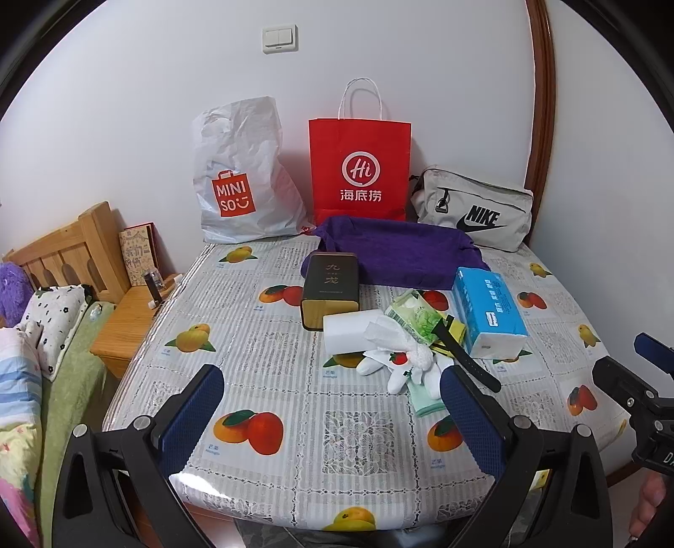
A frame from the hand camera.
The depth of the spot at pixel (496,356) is 0.321 metres.
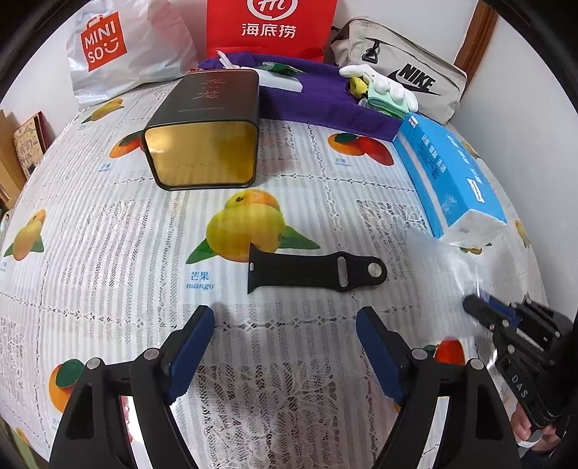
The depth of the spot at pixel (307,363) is 0.115 metres.
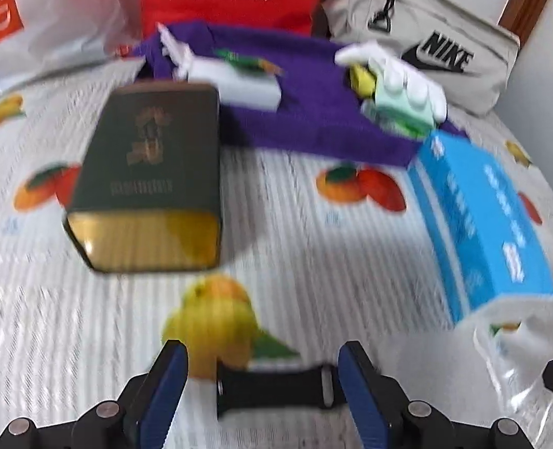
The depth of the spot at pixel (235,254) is 0.202 metres.
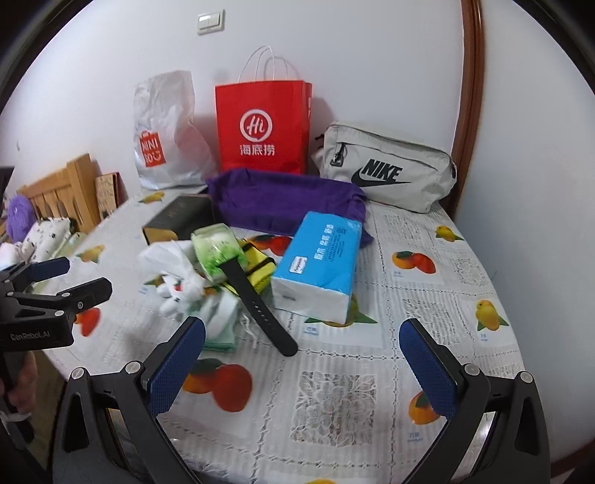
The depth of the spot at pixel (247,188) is 0.544 metres.
